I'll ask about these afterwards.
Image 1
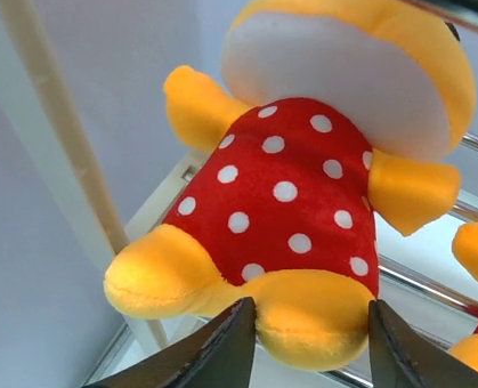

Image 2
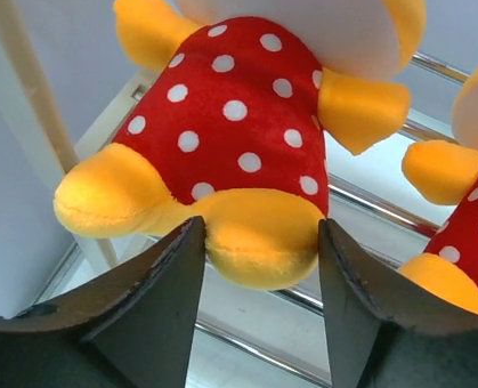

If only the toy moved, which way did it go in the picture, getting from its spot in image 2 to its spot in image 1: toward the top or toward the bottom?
Toward the bottom

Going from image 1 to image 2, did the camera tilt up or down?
Down

